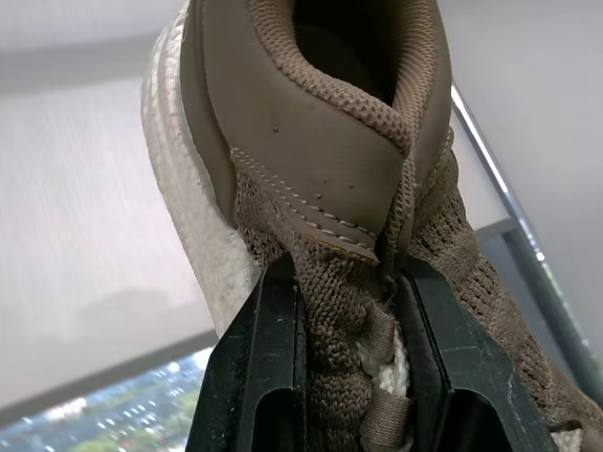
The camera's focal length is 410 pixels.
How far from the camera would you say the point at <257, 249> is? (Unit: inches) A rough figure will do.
4
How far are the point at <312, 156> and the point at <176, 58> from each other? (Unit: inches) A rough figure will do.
3
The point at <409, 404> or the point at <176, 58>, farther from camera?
point at <176, 58>
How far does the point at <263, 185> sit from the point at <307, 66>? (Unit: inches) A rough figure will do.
1
